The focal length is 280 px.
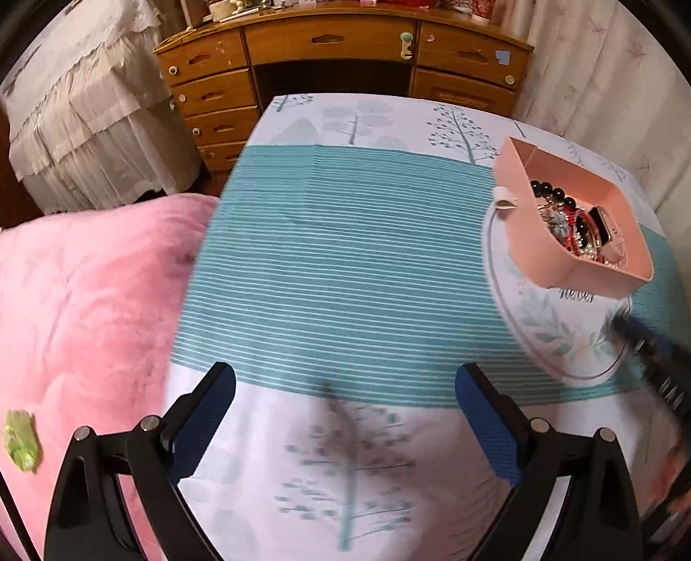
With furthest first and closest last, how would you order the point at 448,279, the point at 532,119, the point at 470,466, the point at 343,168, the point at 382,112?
the point at 532,119
the point at 382,112
the point at 343,168
the point at 448,279
the point at 470,466

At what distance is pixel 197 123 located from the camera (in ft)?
2.723

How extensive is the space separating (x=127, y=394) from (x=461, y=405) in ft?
1.414

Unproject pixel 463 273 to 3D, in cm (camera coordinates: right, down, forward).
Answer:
(8.8, -0.6, 19.4)

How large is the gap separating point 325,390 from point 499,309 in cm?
13.6

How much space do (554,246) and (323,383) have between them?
182 mm

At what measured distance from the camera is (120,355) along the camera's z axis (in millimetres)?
307

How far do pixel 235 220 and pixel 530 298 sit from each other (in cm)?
25.1

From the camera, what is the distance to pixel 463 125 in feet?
0.929

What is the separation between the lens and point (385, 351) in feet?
0.563

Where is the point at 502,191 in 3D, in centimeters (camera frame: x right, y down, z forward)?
(12.7, -7.3, 19.2)

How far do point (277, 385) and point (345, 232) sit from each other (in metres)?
0.122

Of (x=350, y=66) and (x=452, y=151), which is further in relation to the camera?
(x=350, y=66)

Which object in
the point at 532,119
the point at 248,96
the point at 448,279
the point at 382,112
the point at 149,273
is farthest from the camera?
the point at 248,96

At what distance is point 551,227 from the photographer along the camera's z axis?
187 mm

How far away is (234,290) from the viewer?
19.3cm

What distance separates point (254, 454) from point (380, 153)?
0.275 meters

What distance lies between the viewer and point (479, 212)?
0.722 feet

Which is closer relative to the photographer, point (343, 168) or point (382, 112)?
point (343, 168)

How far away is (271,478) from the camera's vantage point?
136 mm

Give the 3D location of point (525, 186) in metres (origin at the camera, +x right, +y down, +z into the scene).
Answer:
(0.141, -0.075, 0.176)

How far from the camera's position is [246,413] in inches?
6.10

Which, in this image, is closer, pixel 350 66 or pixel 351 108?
pixel 351 108
